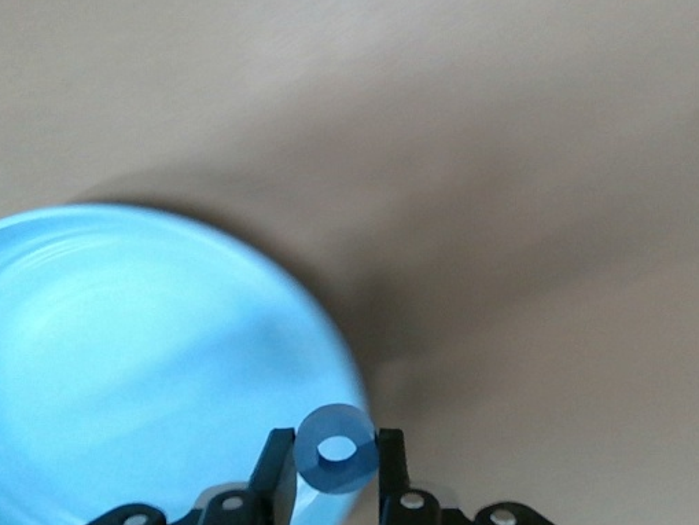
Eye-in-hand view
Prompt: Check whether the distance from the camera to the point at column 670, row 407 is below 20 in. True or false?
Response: true

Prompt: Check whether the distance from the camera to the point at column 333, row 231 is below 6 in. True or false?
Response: false

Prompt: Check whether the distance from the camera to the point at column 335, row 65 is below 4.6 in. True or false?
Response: false

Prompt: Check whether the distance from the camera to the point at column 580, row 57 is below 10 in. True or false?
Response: true

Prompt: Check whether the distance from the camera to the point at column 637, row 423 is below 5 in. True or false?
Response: false

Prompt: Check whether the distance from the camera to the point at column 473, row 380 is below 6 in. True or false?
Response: false

